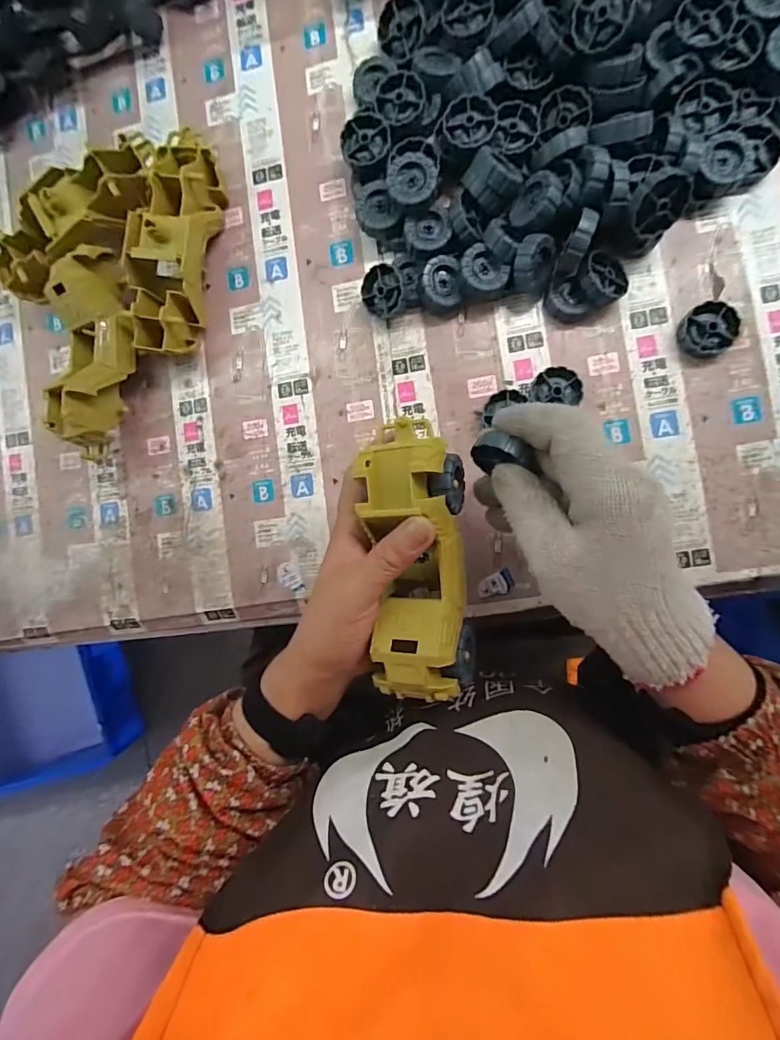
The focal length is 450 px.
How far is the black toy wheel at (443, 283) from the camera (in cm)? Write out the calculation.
Edge pixels: (441, 254), (441, 312)
True span ≈ 4.5 cm
Apparent span = 312 − 254 = 58 px
Distance = focal length × true span / apparent span = 450 × 4.5 / 58 = 34.9 cm
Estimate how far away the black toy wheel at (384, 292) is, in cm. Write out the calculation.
Edge pixels: (383, 262), (383, 321)
True span ≈ 4.7 cm
Apparent span = 321 − 262 = 59 px
Distance = focal length × true span / apparent span = 450 × 4.7 / 59 = 35.8 cm
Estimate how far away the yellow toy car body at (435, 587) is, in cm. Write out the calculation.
Edge pixels: (407, 418), (422, 701)
True span ≈ 17.7 cm
Apparent span = √((422 − 407)² + (701 − 418)²) = 283 px
Distance = focal length × true span / apparent span = 450 × 17.7 / 283 = 28.1 cm
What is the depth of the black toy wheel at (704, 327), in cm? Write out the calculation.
Edge pixels: (676, 330), (740, 330)
True span ≈ 4.9 cm
Apparent span = 740 − 676 = 64 px
Distance = focal length × true span / apparent span = 450 × 4.9 / 64 = 34.5 cm
